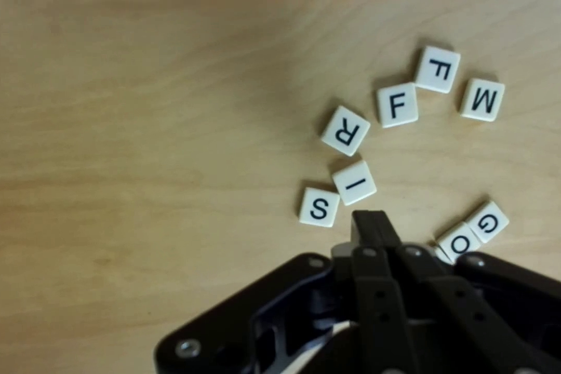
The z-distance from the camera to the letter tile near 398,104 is 18.4 centimetres.
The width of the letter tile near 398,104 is 1.9 centimetres.
